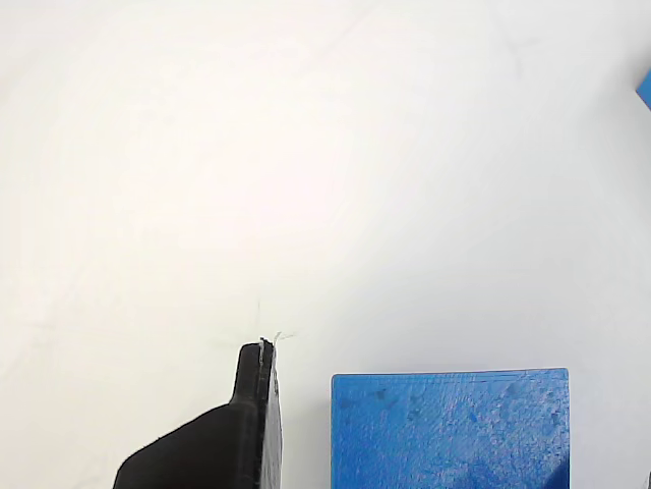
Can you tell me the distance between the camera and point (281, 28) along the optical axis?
0.214 m

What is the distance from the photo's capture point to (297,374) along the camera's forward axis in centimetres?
18.4

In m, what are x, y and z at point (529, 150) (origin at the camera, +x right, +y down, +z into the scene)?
(0.054, -0.029, 0.199)

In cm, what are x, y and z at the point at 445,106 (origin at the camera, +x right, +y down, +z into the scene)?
(3.0, -4.2, 20.4)

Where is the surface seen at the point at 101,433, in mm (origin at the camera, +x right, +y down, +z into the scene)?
(-68, 52, 180)

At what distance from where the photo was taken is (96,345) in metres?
0.187

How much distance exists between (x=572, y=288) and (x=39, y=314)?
6.09 inches

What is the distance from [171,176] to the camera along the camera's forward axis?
20.1 centimetres

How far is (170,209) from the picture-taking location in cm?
19.8

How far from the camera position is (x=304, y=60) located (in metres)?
0.210

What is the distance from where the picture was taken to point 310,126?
0.204 meters

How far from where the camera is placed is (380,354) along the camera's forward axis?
18.4 cm

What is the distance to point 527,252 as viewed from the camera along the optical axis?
0.190 meters

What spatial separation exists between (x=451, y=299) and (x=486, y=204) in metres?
0.029

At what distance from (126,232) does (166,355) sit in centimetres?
3.8

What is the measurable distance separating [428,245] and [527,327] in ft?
0.117

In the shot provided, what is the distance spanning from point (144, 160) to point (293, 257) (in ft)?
0.181
